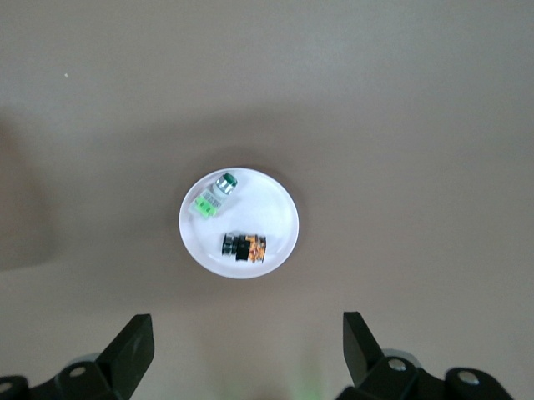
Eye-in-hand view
From the current fingertip position, the white plate near column 260, row 207 is reached by moving 0.002 meters right, 0.010 meters up and 0.344 meters forward.
